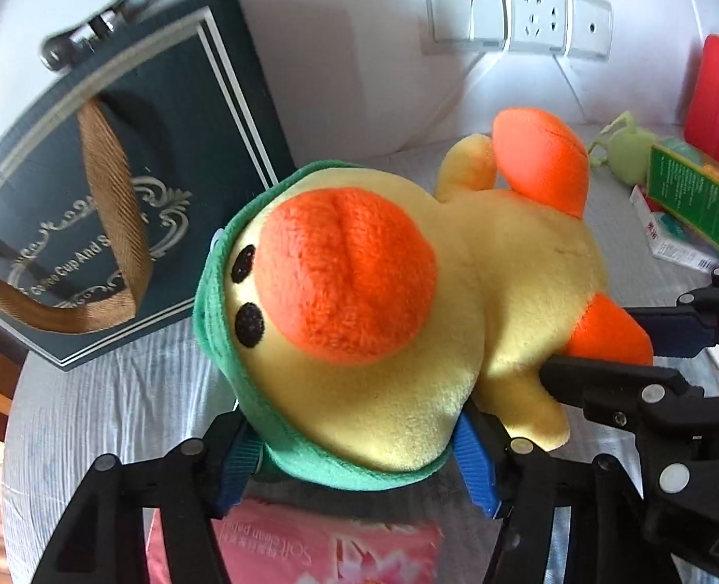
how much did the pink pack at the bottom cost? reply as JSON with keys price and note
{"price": null, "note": "can't tell the price from the photo"}
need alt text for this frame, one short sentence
A yellow plush duck in a green hood lies on its side between black gripper fingers.
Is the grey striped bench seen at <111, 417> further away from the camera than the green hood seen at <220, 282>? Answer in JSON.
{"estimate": true}
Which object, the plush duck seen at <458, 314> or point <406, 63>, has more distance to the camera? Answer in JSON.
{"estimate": "point <406, 63>"}
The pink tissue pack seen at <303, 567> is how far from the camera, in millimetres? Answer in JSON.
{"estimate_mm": 75}
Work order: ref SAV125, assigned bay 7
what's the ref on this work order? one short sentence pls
The work order ref is SAV125.
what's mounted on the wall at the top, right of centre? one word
Sockets
